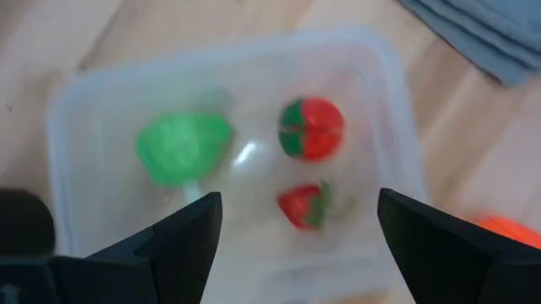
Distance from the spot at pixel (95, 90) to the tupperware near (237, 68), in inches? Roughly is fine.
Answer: roughly 5in
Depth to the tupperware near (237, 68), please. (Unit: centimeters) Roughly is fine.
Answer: roughly 22cm
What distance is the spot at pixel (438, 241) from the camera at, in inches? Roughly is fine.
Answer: roughly 3in
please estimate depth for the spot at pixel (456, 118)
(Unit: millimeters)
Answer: roughly 206mm
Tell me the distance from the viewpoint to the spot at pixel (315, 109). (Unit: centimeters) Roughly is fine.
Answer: roughly 17cm
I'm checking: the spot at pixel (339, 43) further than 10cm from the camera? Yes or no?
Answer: yes
